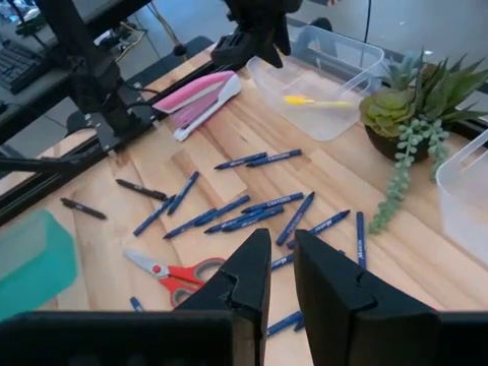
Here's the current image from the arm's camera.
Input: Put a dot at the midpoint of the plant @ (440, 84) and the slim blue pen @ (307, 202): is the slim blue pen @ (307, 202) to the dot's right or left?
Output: Left.
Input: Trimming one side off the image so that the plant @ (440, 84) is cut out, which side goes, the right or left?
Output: Right.
